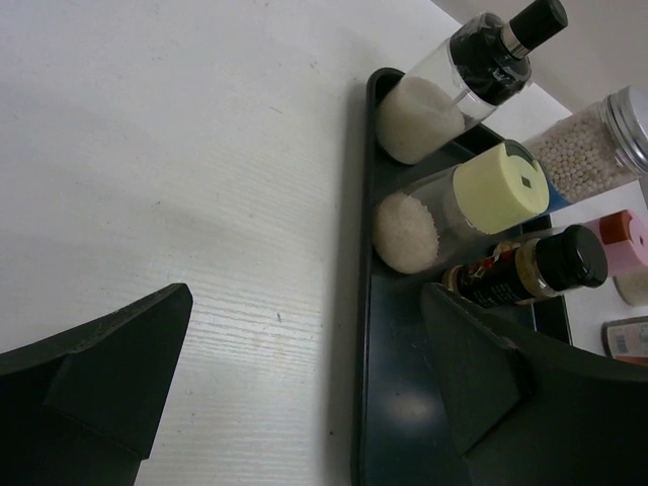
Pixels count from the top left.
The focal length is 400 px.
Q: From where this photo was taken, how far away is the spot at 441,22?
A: About 18.5 inches from the camera.
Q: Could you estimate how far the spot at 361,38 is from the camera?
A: Roughly 14.5 inches from the viewpoint.
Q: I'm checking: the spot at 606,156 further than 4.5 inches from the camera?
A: Yes.
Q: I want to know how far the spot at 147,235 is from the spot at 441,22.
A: ~17.4 inches
